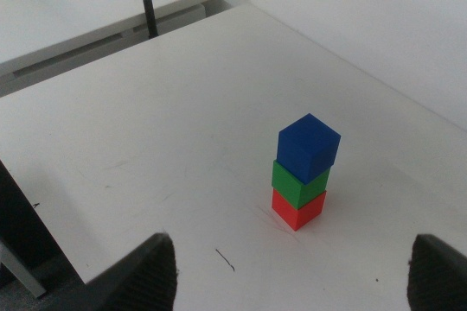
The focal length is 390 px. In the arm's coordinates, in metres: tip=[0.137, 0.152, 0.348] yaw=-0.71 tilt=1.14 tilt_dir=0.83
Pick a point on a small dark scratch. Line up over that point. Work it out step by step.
Small dark scratch: pixel (228, 263)
Going straight down, the gripper lands: below the picture
Error right in the picture ≈ -0.039 m
Error up in the picture ≈ 0.187 m
Picture right, in the arm's axes = (cos(yaw), sin(yaw)) = (cos(-0.71), sin(-0.71)) = (0.758, -0.652)
Picture up, in the arm's axes = (-sin(yaw), cos(yaw)) = (0.652, 0.758)
Move = error right * picture right + error up * picture up = -0.039 * (0.758, -0.652) + 0.187 * (0.652, 0.758) = (0.092, 0.167) m
New position = tip + move = (0.137, 0.152) + (0.092, 0.167) = (0.229, 0.319) m
Distance to move = sqrt(0.092^2 + 0.167^2) = 0.191 m
Lined up before moving (within 0.02 m)? 0.191 >= 0.02, so no
